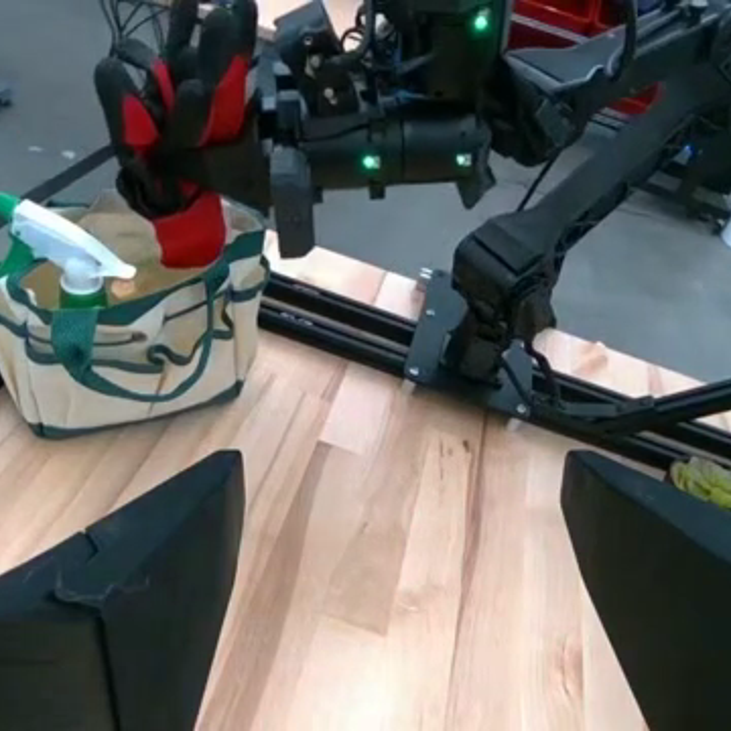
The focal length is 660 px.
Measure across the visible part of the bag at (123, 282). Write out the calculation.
Real size ≈ 17.5 cm
Endpoints: (103, 192), (153, 416)
Apparent size = √((153 − 103)² + (416 − 192)²) = 230 px
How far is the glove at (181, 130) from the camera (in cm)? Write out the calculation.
Real size ≈ 7.7 cm
Endpoints: (108, 124), (237, 136)
Apparent size = √((237 − 108)² + (136 − 124)²) = 130 px
Distance from the camera = focal length × real size ÷ apparent size = 660 × 7.7 ÷ 130 = 39.1 cm
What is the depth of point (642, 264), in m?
3.095
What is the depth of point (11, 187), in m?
2.307
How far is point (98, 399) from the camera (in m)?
0.466
